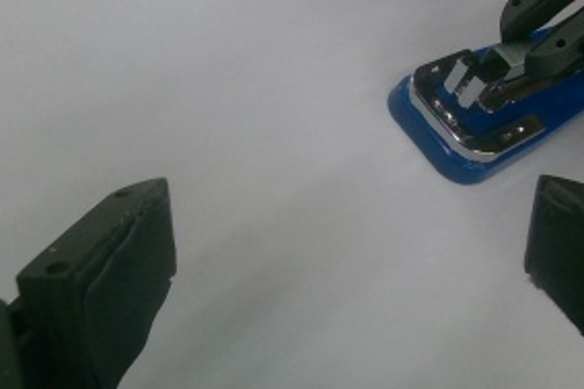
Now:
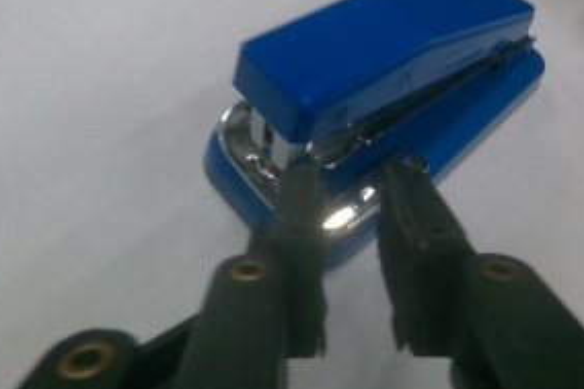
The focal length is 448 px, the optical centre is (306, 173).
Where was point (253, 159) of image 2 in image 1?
[437, 104]
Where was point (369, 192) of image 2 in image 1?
[507, 134]
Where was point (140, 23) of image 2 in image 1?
[335, 3]
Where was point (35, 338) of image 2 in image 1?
[293, 186]
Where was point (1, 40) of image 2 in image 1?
[244, 0]
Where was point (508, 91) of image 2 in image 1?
out of view
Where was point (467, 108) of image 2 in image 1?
[568, 97]
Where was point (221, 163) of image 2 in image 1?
[405, 102]
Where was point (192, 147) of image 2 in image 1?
[377, 92]
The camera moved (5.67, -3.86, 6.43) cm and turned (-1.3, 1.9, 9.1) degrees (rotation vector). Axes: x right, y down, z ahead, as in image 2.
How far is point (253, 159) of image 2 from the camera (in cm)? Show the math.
Match in image 1: (437, 104)
Lens distortion: small
Corrected for the turn = (437, 104) rotated by (1.3, -1.9, -9.1) degrees = (408, 76)
Parallax in x = 408 - 253 = 155 px
Pixels from centre = 408 - 306 = 102 px
Depth = (focal length × move right - pixels from centre × move ahead) / parallax = (448 × 5.67 - 102 × 6.43) / 155 = (2540.16 - 655.86) / 155 = 1884.3 / 155 = 12.2 cm
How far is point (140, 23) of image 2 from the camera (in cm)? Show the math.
Match in image 1: (335, 3)
Lens distortion: small
Corrected for the turn = (335, 3) rotated by (1.3, -1.9, -9.1) degrees = (292, -10)
Parallax in x = 292 - 140 = 152 px
Pixels from centre = 292 - 306 = -14 px
Depth = (focal length × move right - pixels from centre × move ahead) / parallax = (448 × 5.67 - (-14) × 6.43) / 152 = (2540.16 - (-90.02)) / 152 = 2630.18 / 152 = 17.3 cm
